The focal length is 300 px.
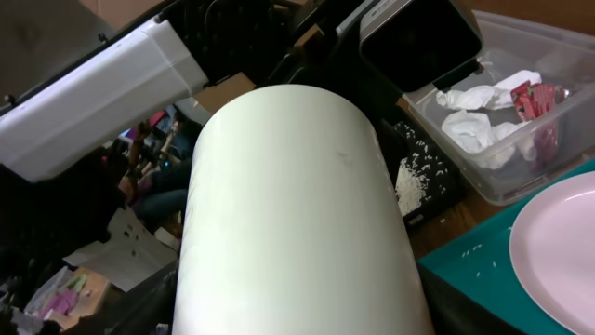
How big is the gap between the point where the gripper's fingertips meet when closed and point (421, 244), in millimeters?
402

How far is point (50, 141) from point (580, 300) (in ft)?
1.614

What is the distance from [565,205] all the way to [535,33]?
24.3 cm

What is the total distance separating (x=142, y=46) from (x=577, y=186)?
0.453 m

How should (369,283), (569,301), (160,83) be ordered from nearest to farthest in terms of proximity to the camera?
(369,283)
(160,83)
(569,301)

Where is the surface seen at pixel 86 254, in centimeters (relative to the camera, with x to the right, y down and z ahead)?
(-20.8, 8.9, 30.0)

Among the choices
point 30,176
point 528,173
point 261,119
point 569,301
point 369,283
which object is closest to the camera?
point 369,283

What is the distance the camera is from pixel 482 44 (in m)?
0.134

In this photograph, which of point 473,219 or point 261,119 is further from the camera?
point 473,219

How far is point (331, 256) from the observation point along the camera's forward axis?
0.067 metres

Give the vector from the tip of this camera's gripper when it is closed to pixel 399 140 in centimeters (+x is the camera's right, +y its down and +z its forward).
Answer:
(5.7, -4.9, 6.8)

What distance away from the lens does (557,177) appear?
1.182ft

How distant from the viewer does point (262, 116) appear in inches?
3.64

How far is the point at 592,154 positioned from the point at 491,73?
9.64 inches

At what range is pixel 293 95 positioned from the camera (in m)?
0.098

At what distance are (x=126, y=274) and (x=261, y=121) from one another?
329 millimetres

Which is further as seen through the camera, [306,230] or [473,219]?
[473,219]

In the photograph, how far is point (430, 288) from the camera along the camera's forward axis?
0.075m

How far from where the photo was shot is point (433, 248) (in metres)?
0.423

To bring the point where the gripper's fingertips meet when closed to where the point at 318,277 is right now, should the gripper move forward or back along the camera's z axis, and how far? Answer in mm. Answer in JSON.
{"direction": "back", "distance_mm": 31}

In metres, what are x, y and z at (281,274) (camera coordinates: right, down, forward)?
(-0.003, 0.023, 0.064)

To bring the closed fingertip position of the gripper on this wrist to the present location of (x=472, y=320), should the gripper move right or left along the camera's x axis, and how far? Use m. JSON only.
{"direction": "right", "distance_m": 0.036}

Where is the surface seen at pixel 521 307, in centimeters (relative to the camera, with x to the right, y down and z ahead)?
(23.9, 15.0, 31.6)

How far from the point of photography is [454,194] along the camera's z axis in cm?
43.2

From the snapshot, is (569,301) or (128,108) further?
(569,301)

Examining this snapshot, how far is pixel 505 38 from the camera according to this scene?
488 mm

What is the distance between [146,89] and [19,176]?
13.5 centimetres
